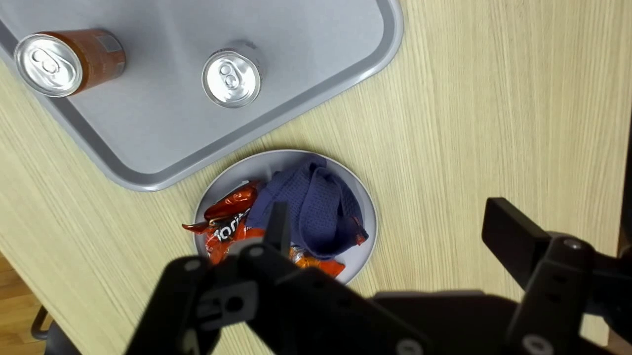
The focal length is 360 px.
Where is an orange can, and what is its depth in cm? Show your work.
Position in the image: (94, 59)
Opposite edges: (17, 66), (126, 60)
Size in the image = √((126 − 17)² + (66 − 60)²) = 109 px
True size ≈ 10.4 cm
Distance = focal length × true size / size in the image = 360 × 10.4 / 109 = 34.3 cm
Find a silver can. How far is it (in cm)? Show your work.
Position in the image: (232, 79)
Opposite edges: (230, 45), (234, 108)
Size in the image = √((234 − 230)² + (108 − 45)²) = 63 px
True size ≈ 5.8 cm
Distance = focal length × true size / size in the image = 360 × 5.8 / 63 = 33.1 cm
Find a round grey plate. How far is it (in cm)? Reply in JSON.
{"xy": [259, 165], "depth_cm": 48.4}
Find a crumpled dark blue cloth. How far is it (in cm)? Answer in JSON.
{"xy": [316, 207], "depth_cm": 44.1}
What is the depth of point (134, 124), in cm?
44.9
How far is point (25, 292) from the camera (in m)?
1.375
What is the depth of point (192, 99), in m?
0.445
